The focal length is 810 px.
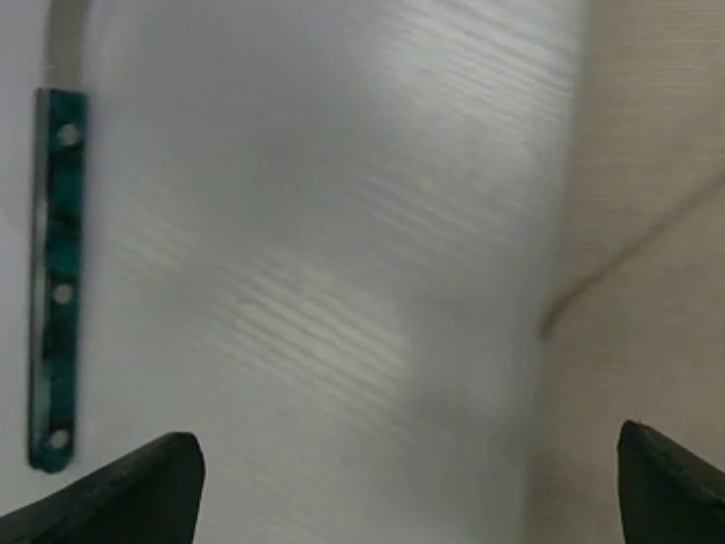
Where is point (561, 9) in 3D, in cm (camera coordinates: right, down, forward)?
(5.0, -6.6, 20.4)

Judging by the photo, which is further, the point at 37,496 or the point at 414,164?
the point at 37,496

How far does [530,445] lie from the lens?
0.216 meters

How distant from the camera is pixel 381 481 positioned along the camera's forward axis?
23.0cm

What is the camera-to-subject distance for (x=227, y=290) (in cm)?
23.7

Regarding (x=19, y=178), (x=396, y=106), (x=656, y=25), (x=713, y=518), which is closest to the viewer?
(x=713, y=518)

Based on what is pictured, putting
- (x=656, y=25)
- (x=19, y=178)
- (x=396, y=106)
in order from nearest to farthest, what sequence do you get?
(x=656, y=25) → (x=396, y=106) → (x=19, y=178)

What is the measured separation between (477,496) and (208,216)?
0.110 metres

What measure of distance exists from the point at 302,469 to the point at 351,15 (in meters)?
0.127

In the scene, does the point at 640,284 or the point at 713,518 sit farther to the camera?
the point at 640,284

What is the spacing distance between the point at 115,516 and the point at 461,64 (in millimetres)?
148

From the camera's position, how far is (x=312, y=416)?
0.766 feet

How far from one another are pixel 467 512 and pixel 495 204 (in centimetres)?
8.7

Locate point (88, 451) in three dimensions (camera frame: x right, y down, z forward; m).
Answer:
(-0.085, 0.056, 0.254)

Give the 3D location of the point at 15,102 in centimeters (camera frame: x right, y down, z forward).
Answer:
(-10.0, -4.9, 24.8)

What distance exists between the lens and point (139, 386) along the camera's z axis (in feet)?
0.811

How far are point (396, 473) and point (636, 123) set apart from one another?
116 mm

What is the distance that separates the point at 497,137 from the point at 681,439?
0.090 m

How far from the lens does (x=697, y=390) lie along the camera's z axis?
187mm

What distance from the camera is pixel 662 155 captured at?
0.581 feet

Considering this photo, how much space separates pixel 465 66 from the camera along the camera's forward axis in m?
0.213

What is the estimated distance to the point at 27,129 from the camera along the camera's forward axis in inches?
9.75

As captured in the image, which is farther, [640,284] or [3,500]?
[3,500]
